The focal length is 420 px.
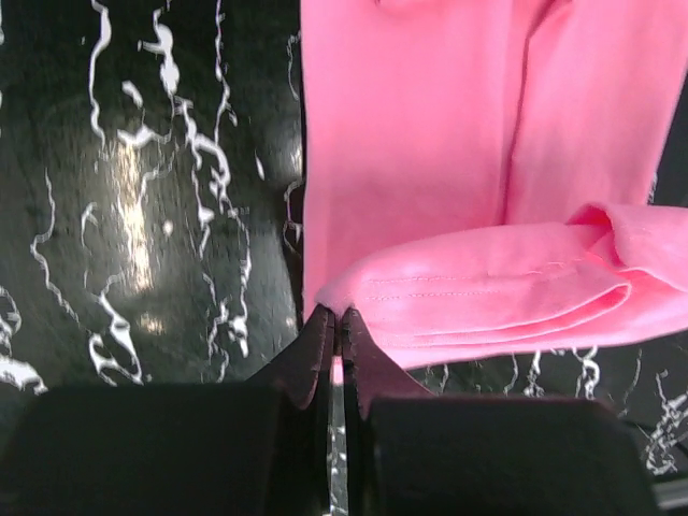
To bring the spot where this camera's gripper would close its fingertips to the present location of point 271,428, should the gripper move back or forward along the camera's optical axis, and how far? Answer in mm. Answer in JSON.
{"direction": "back", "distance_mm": 112}

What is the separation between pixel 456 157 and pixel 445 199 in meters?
0.03

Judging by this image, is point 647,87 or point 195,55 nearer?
point 195,55

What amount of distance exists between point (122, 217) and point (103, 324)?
0.06 metres

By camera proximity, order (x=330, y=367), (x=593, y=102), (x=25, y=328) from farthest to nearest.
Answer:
(x=593, y=102)
(x=25, y=328)
(x=330, y=367)

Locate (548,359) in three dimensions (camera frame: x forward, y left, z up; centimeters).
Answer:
(32.2, -15.7, -7.6)

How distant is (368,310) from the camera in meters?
0.15

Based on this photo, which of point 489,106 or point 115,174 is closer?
point 115,174

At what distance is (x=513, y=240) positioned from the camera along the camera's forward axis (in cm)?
16.8

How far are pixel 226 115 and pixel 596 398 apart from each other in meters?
0.36

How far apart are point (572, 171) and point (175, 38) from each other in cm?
23.8

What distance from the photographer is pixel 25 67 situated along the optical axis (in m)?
0.19

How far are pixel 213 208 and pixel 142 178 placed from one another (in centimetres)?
3.8

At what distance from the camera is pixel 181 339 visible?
0.819ft

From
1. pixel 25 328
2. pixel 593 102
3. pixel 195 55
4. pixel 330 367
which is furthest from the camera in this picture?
pixel 593 102

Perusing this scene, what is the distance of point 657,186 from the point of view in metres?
0.29

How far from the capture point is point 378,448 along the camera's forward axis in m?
0.03

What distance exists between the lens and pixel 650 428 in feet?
1.25

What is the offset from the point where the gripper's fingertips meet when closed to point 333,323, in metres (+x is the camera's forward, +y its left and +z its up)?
(-0.024, 0.002, 0.001)

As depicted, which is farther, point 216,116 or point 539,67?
point 539,67

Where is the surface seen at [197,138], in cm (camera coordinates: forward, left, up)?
(21.4, 7.6, 6.3)

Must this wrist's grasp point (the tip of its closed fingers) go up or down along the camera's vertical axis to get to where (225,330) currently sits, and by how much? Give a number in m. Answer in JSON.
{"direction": "down", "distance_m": 0.022}

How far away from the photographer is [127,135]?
0.21 m

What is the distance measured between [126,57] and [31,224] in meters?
0.10

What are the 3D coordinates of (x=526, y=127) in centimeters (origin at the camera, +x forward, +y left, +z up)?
(24.5, -10.6, 7.9)

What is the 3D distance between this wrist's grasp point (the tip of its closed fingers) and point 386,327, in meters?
0.02

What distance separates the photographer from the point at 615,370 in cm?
34.4
